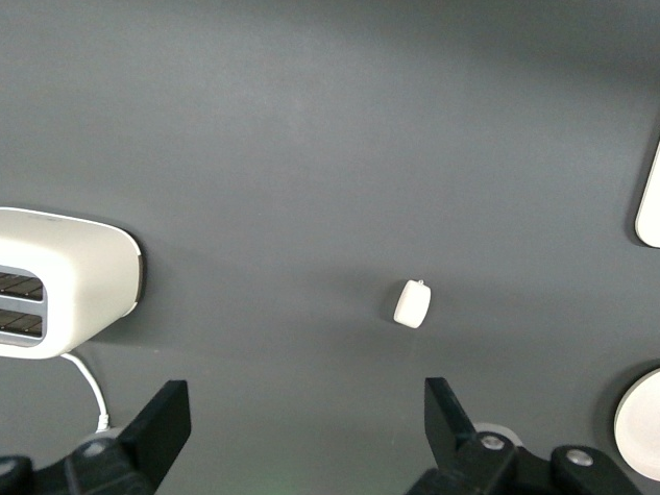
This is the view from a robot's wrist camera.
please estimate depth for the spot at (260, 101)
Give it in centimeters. Roughly 53.5 centimeters from the viewpoint.
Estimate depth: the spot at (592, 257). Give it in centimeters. Looks like 56.6 centimeters.
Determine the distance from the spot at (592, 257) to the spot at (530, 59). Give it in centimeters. Around 28.6 centimeters, point to point.
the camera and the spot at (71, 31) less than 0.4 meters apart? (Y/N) N.
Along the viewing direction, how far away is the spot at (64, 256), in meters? It's roughly 0.417 meters from the lens.
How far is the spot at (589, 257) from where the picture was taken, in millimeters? The spot at (589, 257) sits about 566 millimeters away.
